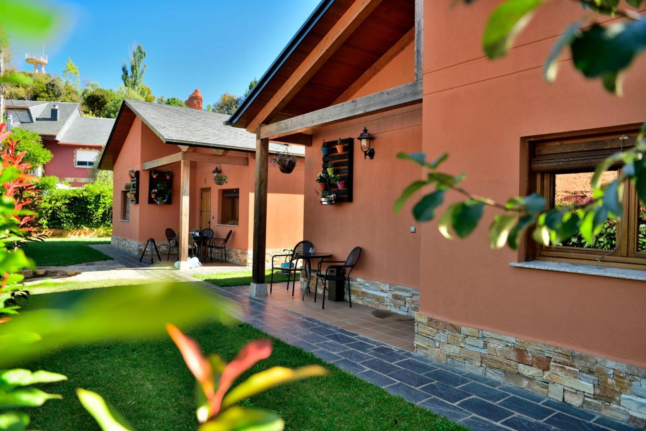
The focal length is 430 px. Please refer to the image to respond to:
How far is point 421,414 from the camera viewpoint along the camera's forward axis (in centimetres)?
333

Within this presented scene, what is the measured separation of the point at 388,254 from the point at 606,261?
139 inches

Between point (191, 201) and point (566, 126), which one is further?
point (191, 201)

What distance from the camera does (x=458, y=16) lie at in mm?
4395

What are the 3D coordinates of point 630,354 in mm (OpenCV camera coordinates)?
(2309, 1044, 3256)

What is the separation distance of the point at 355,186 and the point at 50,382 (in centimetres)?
511

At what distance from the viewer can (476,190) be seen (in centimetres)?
421

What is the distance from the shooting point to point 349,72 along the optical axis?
7480 mm

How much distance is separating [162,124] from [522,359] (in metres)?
10.3

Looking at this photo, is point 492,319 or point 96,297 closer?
point 96,297

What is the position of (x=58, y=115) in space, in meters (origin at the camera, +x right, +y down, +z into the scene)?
(-18.15, -6.87, 29.81)

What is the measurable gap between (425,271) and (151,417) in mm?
2942

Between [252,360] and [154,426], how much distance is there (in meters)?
3.20

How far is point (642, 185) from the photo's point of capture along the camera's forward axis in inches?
22.9

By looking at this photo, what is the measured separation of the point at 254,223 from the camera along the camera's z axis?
7.61 metres

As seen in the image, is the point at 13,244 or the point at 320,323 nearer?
the point at 13,244

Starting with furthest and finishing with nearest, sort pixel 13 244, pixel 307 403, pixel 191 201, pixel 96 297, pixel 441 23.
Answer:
1. pixel 191 201
2. pixel 441 23
3. pixel 307 403
4. pixel 13 244
5. pixel 96 297

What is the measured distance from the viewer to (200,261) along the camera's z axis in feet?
40.5

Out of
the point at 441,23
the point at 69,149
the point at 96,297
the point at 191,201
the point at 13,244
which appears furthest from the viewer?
the point at 69,149

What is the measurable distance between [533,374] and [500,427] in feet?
2.77

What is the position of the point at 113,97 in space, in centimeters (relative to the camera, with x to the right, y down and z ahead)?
(-1837, -1034, 3809)

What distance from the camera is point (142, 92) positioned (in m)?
44.2

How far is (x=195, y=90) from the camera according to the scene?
1407 inches
